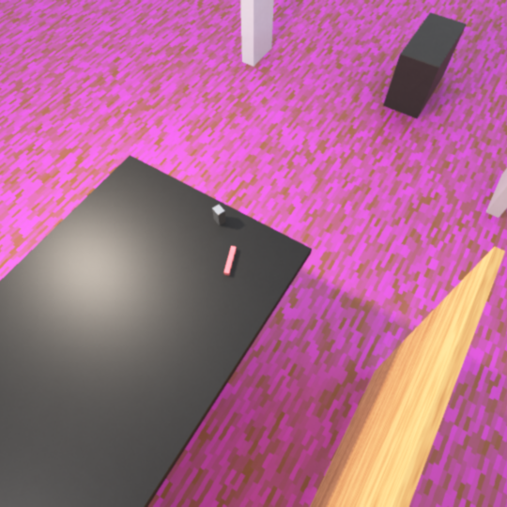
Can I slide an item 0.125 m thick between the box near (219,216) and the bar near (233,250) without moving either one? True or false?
False.
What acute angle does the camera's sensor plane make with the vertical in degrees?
60
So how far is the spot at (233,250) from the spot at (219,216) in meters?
0.102
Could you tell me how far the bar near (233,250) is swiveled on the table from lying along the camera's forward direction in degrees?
12
